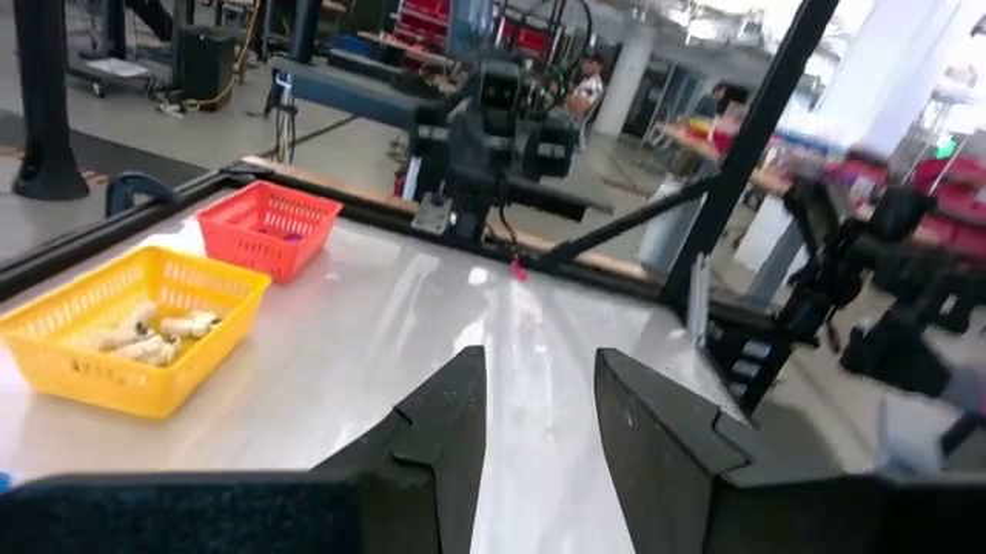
(1) State the lateral offset of the yellow basket at <187, 282> with respect to the gripper tips. (Unit: metres)
Solution: left by 0.289 m
(2) Can you tell how far the yellow basket at <187, 282> is from the camera? (Unit: metres)
Solution: 0.443 m
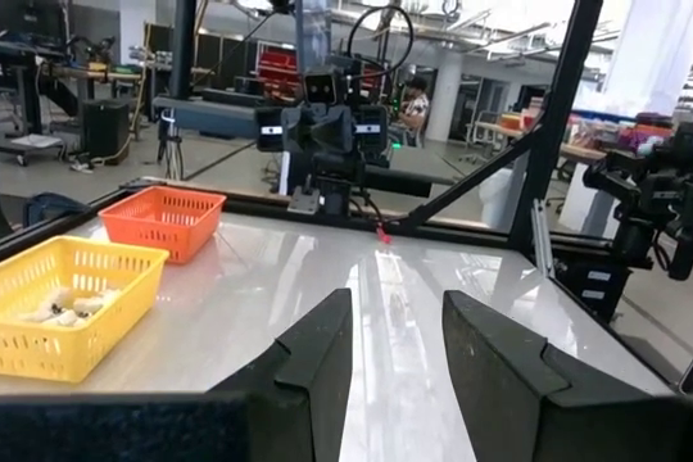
(3) State the lateral offset of the yellow basket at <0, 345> with respect to the gripper tips. (Unit: metres)
Solution: left by 0.261 m
(4) Can you tell how far the yellow basket is from the camera? (Unit: metres)
Solution: 0.285 m
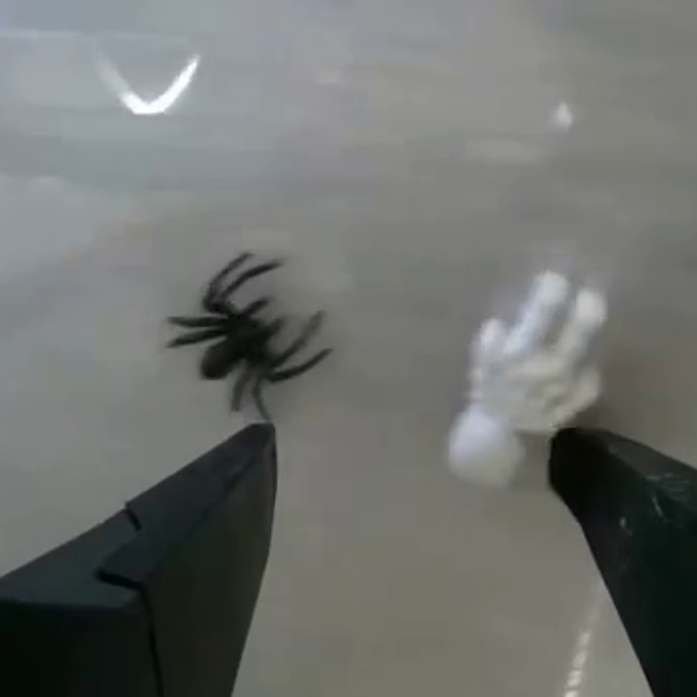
(5) State the lateral offset of the spider with respect to the gripper tips. (Unit: metres)
Solution: left by 0.037 m
(6) Can you tell how far the white skeleton is from the camera? (Unit: metres)
Solution: 0.098 m
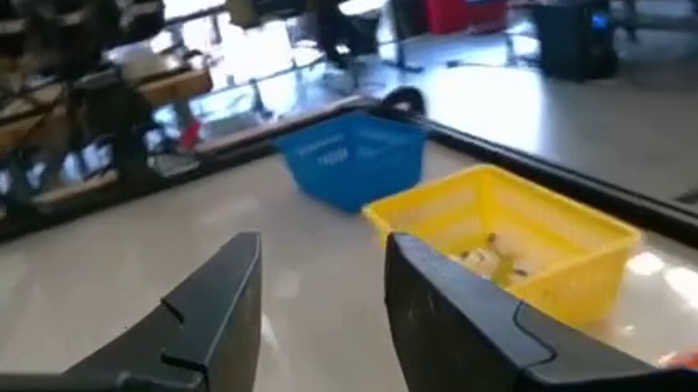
(7) State the lateral offset of the yellow basket at <575, 242> with respect to the gripper tips. (Unit: metres)
Solution: right by 0.176 m
(8) Can you tell how far the yellow basket at <575, 242> is from the camera? (Unit: metres)
Solution: 0.349 m
